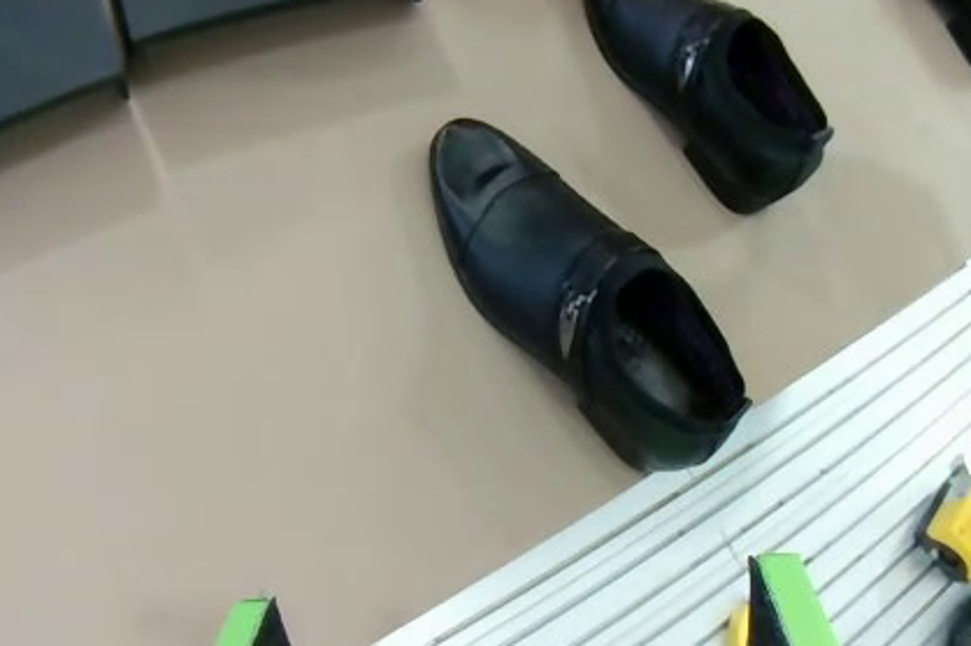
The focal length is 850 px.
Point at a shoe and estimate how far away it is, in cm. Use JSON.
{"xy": [574, 286], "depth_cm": 48.8}
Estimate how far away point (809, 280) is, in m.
0.641
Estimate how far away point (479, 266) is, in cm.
53.1
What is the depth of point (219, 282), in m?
0.504
